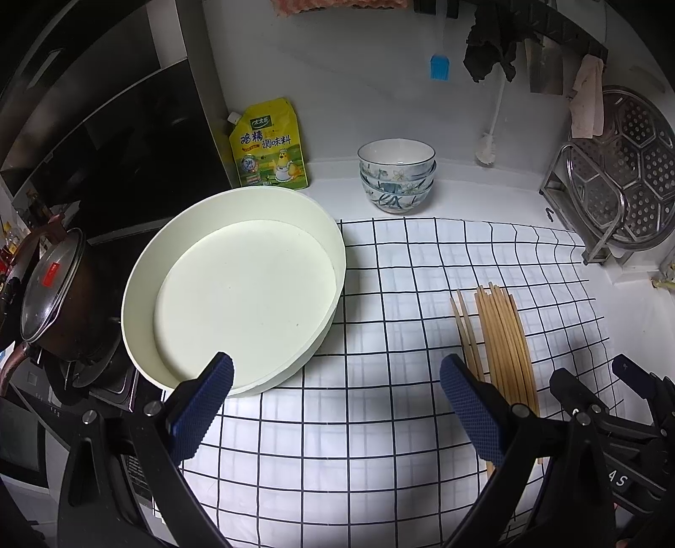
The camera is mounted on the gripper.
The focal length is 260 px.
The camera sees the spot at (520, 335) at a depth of 27.4 centimetres.
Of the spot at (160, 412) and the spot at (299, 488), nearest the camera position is the spot at (160, 412).
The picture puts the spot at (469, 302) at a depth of 30.9 centimetres.
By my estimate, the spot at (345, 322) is 30.5 centimetres from the camera.
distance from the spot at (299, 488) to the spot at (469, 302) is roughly 30.1 centimetres
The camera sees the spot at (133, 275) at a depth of 26.7 centimetres.
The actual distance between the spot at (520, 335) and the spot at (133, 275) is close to 52.1 centimetres.
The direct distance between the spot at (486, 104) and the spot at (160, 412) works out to 55.4 centimetres.
